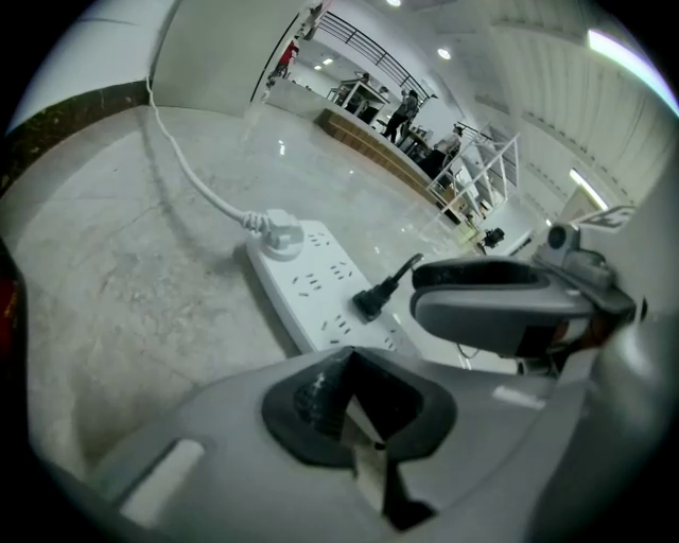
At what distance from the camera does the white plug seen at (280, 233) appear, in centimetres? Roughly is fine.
Depth: 13 centimetres.
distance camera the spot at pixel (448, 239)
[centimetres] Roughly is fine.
It's 91 centimetres away.
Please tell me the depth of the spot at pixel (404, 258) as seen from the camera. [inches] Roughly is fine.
Around 13 inches.
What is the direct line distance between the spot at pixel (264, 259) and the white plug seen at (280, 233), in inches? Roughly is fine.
That's roughly 1 inch.
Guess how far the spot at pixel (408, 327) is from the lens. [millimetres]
About 209 millimetres from the camera.
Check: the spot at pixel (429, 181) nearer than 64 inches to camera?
Nope
